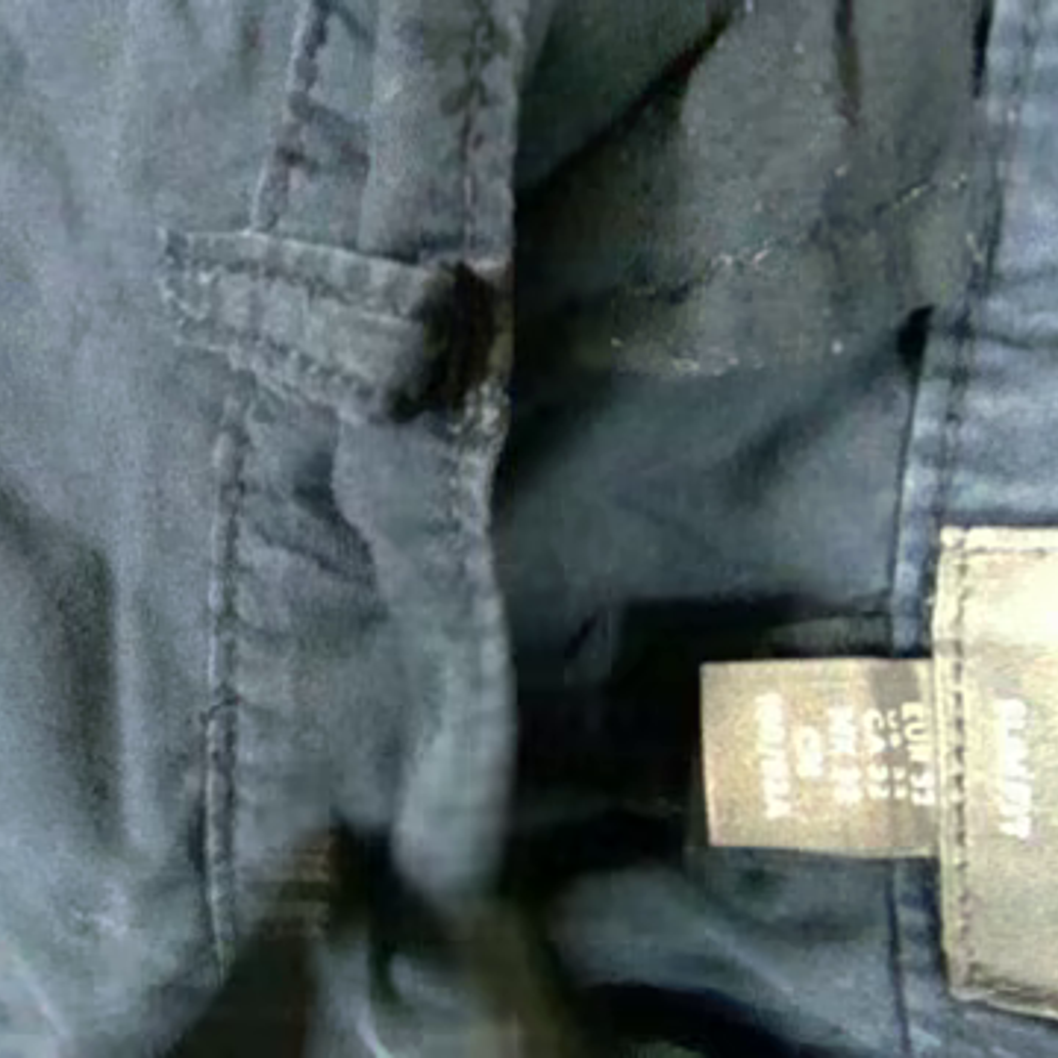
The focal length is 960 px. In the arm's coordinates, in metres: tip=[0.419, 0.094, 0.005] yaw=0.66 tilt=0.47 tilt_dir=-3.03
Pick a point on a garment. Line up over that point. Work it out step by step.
Garment: pixel (198, 398)
Where the gripper would land: (446, 833)
Gap right in the image ~ -0.037 m
Gap up in the image ~ 0.045 m
Image right, in the arm's axes = (cos(yaw), sin(yaw)) = (cos(0.66), sin(0.66)) = (0.790, 0.613)
Image up, in the arm's axes = (-sin(yaw), cos(yaw)) = (-0.613, 0.790)
Move = gap right * image right + gap up * image up = -0.037 * (0.790, 0.613) + 0.045 * (-0.613, 0.790) = (-0.057, 0.013) m
New position = tip + move = (0.419, 0.094) + (-0.057, 0.013) = (0.362, 0.107) m
Distance to move = sqrt((-0.057)**2 + 0.013**2) = 0.058 m
Lined up before moving (within 0.02 m)? 0.058 >= 0.02, so no
